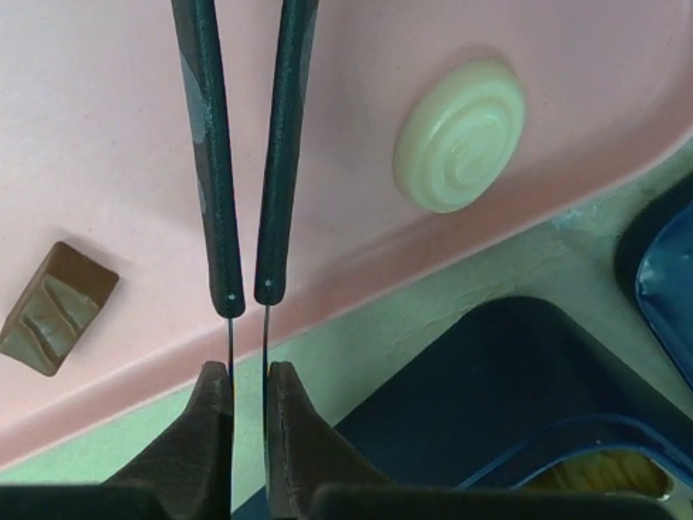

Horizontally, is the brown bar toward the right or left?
left
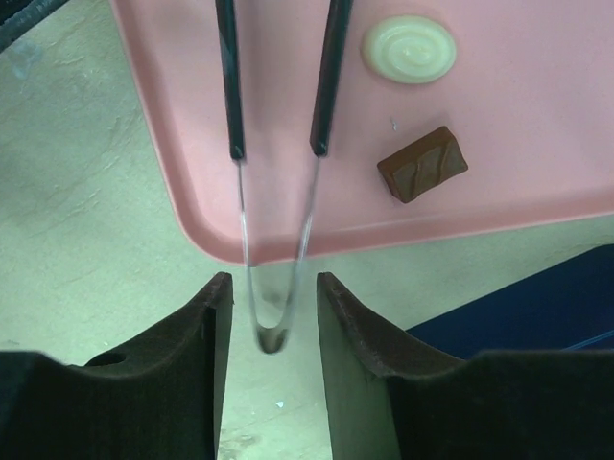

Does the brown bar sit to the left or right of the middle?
right
